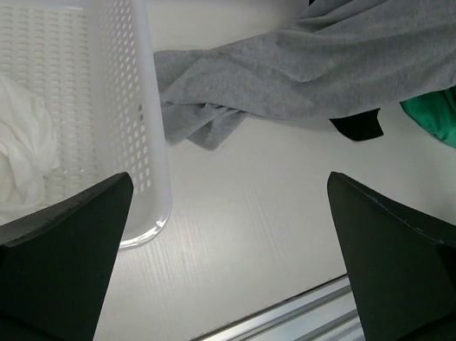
Prompt: Which direction, right or left, would a camera pan that heads away from the white basket at x=50, y=6?
Response: Right

Prompt: Which image direction, right or left, takes a centred tool away from the cloth at x=401, y=25?
Response: Left

